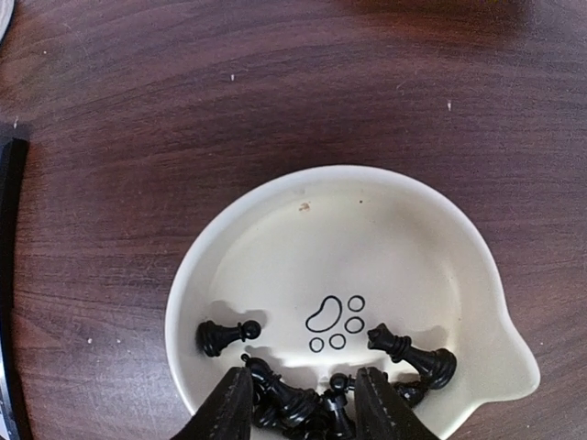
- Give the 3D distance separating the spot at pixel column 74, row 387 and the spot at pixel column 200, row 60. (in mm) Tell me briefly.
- About 207 mm.
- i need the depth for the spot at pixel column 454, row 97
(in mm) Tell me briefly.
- Maybe 134 mm.
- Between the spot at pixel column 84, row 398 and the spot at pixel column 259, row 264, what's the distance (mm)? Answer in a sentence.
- My estimate is 150 mm.
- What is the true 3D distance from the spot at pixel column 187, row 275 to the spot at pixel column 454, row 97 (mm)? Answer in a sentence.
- It comes to 145 mm.
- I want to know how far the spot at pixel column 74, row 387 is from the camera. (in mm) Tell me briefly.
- Estimated at 140 mm.
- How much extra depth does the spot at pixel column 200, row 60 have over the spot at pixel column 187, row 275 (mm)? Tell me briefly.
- Approximately 39 mm.
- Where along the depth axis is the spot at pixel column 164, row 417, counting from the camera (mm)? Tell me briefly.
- Depth: 137 mm.
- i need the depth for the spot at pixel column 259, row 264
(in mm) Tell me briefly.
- Roughly 126 mm.
